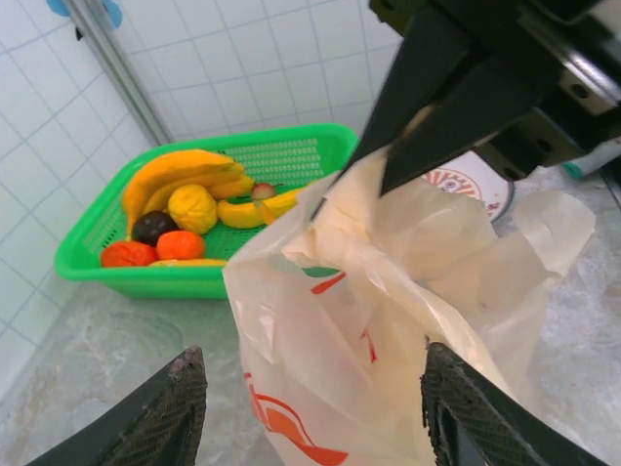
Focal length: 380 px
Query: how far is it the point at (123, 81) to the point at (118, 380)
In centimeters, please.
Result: 53.6 cm
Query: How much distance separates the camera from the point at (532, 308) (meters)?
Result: 0.144 m
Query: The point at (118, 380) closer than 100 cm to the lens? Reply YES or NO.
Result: YES
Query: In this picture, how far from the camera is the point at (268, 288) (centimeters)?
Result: 13.7 cm
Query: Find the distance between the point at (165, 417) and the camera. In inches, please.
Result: 2.8 in
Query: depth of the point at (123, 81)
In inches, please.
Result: 27.6 in
